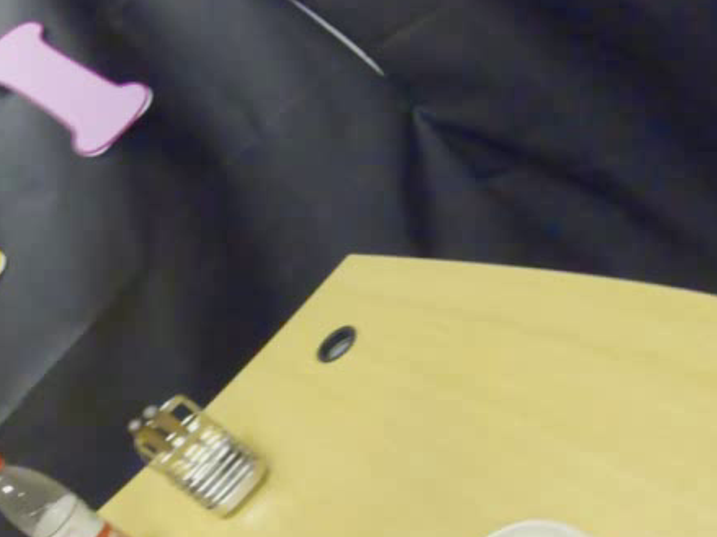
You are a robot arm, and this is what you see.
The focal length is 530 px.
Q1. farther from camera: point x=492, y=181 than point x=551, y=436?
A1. Yep

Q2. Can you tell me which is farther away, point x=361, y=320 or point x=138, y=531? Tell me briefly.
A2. It's point x=361, y=320.

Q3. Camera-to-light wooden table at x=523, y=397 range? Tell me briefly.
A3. 398 millimeters, roughly.

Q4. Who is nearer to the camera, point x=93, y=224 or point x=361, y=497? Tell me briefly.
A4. Point x=361, y=497 is nearer.

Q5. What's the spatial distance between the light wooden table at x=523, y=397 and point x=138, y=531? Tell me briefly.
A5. About 470 millimeters, straight-line.

